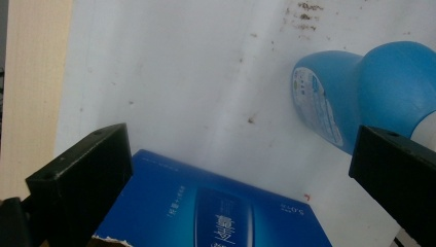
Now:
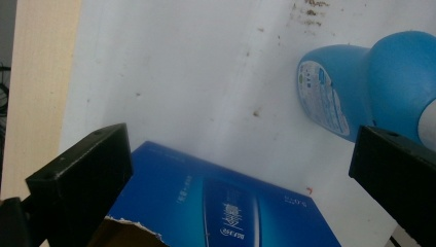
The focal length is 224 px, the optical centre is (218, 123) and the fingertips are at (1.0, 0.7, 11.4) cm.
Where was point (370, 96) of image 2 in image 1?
[362, 108]
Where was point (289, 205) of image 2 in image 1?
[285, 214]
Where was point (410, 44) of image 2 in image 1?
[402, 56]
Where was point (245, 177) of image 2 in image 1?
[241, 185]
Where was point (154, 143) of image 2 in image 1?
[149, 151]
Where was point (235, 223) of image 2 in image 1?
[228, 237]
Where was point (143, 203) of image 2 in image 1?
[132, 218]
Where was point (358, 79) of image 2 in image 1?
[350, 90]
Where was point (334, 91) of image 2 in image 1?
[327, 100]
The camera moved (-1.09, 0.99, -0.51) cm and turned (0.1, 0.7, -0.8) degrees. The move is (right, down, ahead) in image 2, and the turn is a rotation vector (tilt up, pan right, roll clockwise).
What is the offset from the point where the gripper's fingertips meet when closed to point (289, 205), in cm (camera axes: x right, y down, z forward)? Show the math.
Match in image 1: (285, 214)
Lens distortion: small
Corrected for the turn = (285, 214) rotated by (-0.1, -0.7, 0.8) degrees = (281, 215)
Shift in y = 215 - 205 = 10 px
Pixels from centre = 215 - 123 = 92 px
Depth = (focal length * move down - pixels from centre * move ahead) / shift = (224 * 0.99 - 92 * (-0.51)) / 10 = (221.76 - (-46.92)) / 10 = 268.68 / 10 = 26.9 cm
Right of the camera = (x - centre x) * depth / focal length = (289 - 218) * 26.9 / 224 = 8.5 cm
Down from the camera = (y - centre y) * depth / focal length = (205 - 123) * 26.9 / 224 = 9.8 cm
From the fingertips = (right, down, depth) - fingertips = (8.5, 9.8, 26.9) - (1.0, 0.7, 11.4) = (7.5, 9.1, 15.5) cm
Between the fingers? no
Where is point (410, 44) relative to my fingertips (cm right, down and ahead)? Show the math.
Match in image 1: (402, 56)
Lens distortion: small
Corrected for the turn = (402, 56) rotated by (-0.1, -0.7, 0.8) degrees = (398, 60)
Shift in y = 60 - 44 = 16 px
Pixels from centre = 60 - 123 = -63 px
Depth = (focal length * move down - pixels from centre * move ahead) / shift = (224 * 0.99 - (-63) * (-0.51)) / 16 = (221.76 - 32.13) / 16 = 189.63 / 16 = 11.9 cm
Right of the camera = (x - centre x) * depth / focal length = (410 - 218) * 11.9 / 224 = 10.2 cm
Down from the camera = (y - centre y) * depth / focal length = (44 - 123) * 11.9 / 224 = -4.2 cm
From the fingertips = (right, down, depth) - fingertips = (10.2, -4.2, 11.9) - (1.0, 0.7, 11.4) = (9.2, -4.9, 0.5) cm
Between the fingers? no
